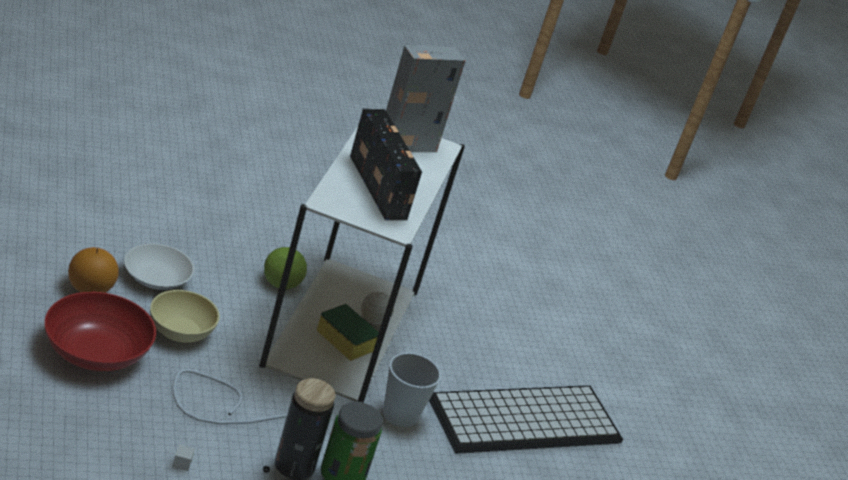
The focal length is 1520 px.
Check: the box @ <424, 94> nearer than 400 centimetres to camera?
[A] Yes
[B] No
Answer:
A
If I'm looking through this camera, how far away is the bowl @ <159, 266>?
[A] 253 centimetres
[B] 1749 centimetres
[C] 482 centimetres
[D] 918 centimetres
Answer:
A
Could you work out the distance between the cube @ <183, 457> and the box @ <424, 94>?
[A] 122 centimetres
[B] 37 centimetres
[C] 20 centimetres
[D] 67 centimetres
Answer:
D
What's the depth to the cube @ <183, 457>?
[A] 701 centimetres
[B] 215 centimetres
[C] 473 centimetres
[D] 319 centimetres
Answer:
B
